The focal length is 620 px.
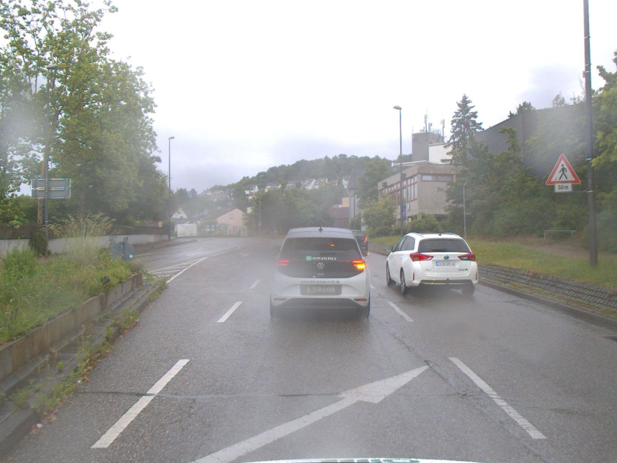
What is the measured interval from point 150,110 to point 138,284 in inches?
1379

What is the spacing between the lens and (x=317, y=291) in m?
10.0

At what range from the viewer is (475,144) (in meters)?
50.9

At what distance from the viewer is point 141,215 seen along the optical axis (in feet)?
206

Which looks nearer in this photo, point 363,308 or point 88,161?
point 363,308

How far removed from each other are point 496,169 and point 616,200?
54.6 ft

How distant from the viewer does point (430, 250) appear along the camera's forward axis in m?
13.7

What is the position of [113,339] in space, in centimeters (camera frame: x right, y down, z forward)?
(-257, 135, 836)

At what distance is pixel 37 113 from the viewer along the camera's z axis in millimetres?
44734

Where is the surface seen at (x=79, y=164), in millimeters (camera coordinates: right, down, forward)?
(-17459, -4873, 48382)

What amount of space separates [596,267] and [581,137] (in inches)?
1082

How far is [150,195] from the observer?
52.5 m

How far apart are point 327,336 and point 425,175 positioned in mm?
56223

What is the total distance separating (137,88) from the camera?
46634 mm

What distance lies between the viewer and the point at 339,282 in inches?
395

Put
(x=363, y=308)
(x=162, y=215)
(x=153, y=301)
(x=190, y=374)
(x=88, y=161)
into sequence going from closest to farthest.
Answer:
(x=190, y=374), (x=363, y=308), (x=153, y=301), (x=88, y=161), (x=162, y=215)

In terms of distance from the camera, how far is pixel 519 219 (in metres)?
42.3

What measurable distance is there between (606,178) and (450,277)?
26032mm

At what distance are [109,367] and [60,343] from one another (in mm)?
757

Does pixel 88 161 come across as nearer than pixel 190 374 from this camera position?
No

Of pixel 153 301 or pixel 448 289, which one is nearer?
pixel 153 301

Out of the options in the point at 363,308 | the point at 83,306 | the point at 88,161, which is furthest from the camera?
the point at 88,161

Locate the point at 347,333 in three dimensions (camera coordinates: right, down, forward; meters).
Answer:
(0.60, 1.51, 9.67)
